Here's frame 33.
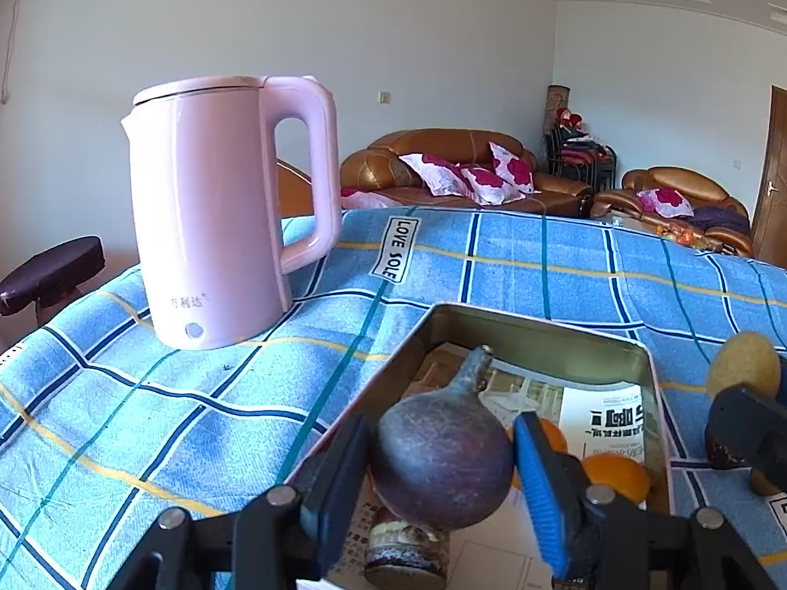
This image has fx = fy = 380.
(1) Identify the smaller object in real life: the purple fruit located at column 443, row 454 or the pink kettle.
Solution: the purple fruit
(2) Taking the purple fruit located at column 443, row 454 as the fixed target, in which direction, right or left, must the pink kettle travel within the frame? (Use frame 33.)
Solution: right
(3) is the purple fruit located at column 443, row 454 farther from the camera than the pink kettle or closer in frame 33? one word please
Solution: closer
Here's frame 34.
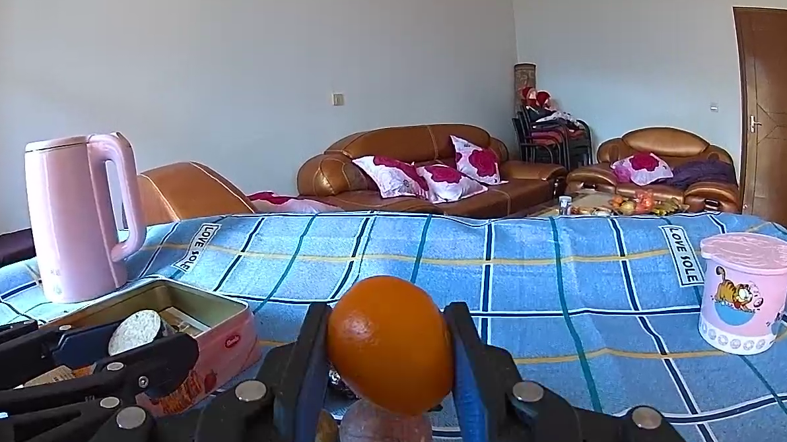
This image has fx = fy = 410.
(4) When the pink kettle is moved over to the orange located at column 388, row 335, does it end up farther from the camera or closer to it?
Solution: closer
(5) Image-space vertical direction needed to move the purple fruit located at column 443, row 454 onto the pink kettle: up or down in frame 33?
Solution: up
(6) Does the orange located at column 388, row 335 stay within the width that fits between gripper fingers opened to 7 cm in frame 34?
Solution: yep
